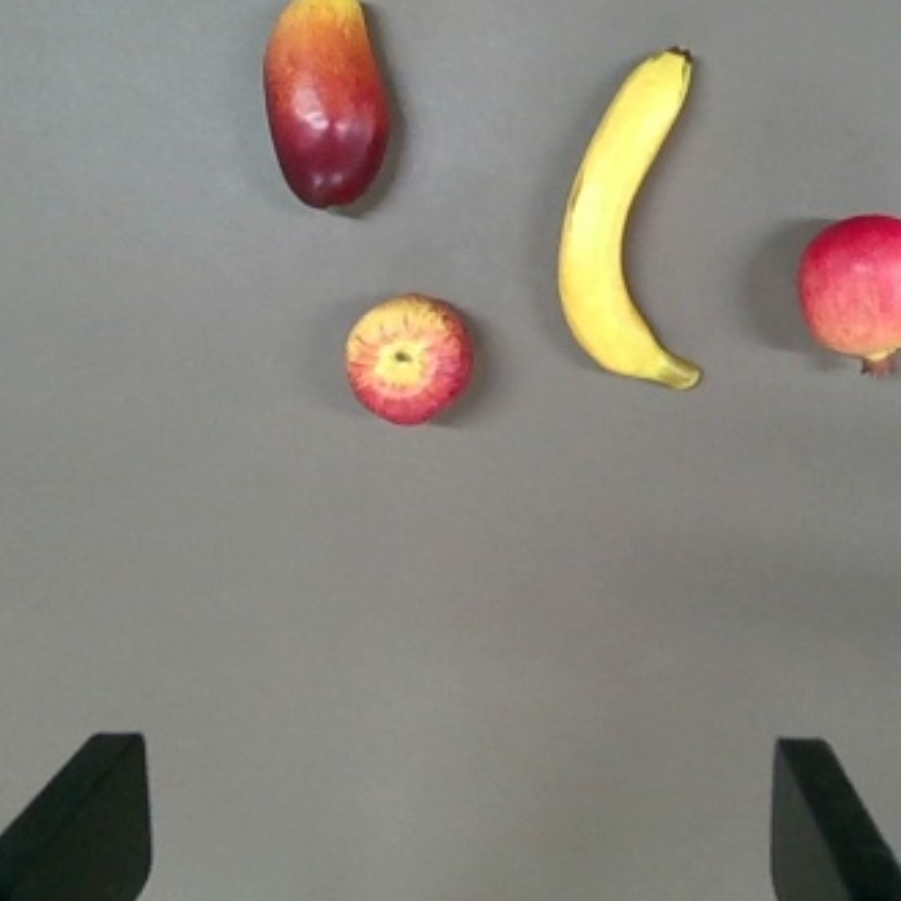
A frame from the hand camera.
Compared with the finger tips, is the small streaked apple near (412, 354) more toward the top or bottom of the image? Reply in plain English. The small streaked apple near (412, 354) is closer to the top edge than the finger tips.
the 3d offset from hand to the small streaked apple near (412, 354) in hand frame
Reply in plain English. Measured from the fingertips in the gripper frame, the small streaked apple near (412, 354) lies 5.3 centimetres to the left, 4.6 centimetres up and 42.6 centimetres forward.
